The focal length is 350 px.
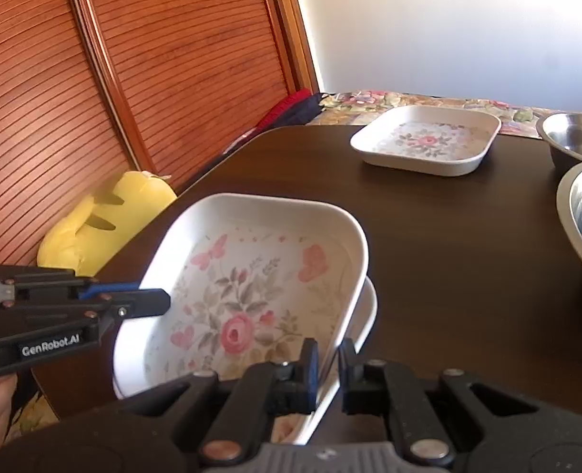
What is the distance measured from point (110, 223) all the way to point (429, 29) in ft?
6.143

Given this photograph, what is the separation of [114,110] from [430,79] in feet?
5.718

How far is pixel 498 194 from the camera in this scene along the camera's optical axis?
0.255 m

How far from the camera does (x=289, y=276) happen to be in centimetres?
16.5

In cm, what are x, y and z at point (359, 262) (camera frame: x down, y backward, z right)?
(1.1, -14.2, 2.8)

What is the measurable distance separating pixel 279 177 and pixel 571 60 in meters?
1.897

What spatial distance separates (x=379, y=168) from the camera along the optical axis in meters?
0.339

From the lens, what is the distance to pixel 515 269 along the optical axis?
0.623 feet

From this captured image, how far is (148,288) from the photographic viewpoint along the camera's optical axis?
0.607ft

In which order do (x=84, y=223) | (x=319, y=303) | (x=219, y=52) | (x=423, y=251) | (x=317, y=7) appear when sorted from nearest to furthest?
(x=319, y=303), (x=423, y=251), (x=84, y=223), (x=219, y=52), (x=317, y=7)

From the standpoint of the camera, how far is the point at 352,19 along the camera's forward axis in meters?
1.844

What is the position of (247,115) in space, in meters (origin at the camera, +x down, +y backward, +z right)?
(-0.406, -1.130, -0.152)

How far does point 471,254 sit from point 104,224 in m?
0.689

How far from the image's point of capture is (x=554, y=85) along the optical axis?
137.7 cm

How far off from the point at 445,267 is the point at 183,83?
924mm

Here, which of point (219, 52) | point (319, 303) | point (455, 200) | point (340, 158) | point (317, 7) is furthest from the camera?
point (317, 7)

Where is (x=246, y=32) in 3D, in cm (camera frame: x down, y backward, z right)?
(-68.5, -104.0, -16.4)

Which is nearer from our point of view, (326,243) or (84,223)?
(326,243)

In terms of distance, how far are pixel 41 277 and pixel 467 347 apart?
24.6cm

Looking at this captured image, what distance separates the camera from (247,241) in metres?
0.187

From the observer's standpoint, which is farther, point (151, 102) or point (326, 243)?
point (151, 102)

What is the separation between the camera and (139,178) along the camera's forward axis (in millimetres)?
712
